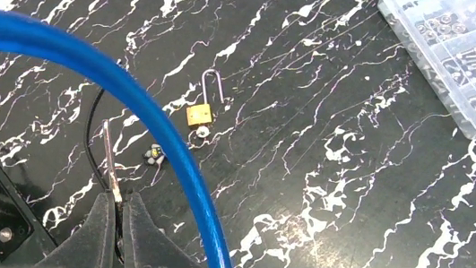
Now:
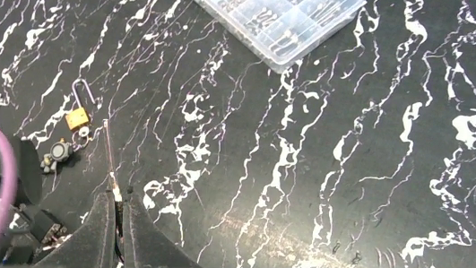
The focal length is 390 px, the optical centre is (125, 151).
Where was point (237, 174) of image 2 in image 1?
[371, 242]
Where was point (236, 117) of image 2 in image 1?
[391, 175]
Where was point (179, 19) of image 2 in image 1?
[354, 30]
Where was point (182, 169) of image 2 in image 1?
[305, 213]
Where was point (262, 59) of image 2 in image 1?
[451, 113]
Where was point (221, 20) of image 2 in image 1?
[411, 47]
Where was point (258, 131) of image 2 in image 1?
[416, 201]
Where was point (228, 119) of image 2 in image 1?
[380, 173]
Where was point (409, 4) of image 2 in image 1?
out of view
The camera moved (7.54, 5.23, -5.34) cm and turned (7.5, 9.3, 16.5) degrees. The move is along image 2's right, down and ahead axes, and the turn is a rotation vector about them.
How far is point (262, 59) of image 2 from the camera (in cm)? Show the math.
In image 1: (451, 113)
Lens distortion: too large to triangulate
Depth ~ 51.6 cm
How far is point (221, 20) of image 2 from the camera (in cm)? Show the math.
In image 1: (411, 47)
Lens distortion: too large to triangulate
Depth ~ 54.2 cm
